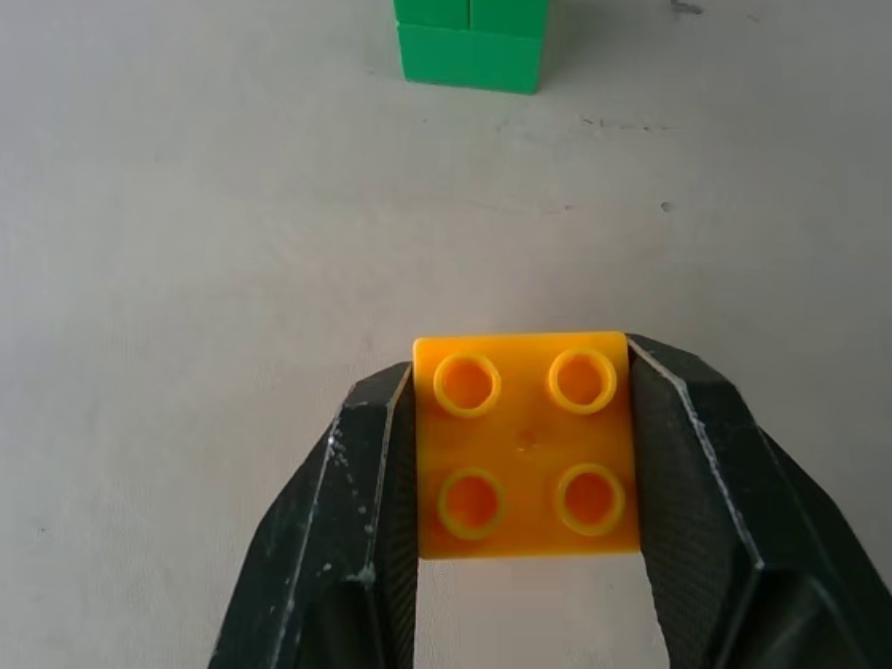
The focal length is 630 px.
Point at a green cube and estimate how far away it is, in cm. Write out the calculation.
Position in the image: (440, 56)
Endpoints: (402, 51), (537, 65)
Apparent size = √((537 - 402)² + (65 - 51)²) = 136 px
Actual size ≈ 3.0 cm
Depth = focal length · actual size / apparent size = 630 · 3.0 / 136 = 13.9 cm
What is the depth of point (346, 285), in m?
0.132
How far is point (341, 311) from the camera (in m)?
0.130
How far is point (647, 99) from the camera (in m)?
0.142
